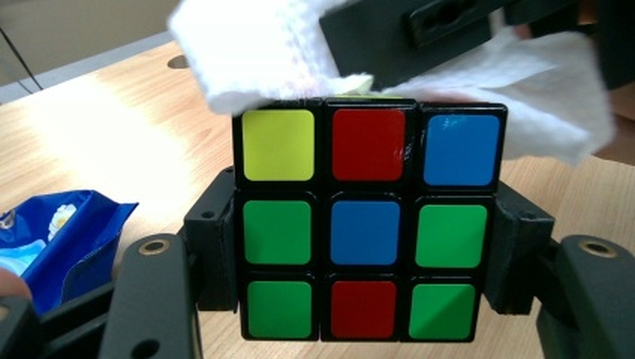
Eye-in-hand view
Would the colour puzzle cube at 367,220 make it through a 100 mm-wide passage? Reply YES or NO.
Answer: YES
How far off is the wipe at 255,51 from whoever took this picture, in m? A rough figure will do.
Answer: roughly 0.09 m
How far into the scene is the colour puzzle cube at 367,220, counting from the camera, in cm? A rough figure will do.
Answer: roughly 8 cm
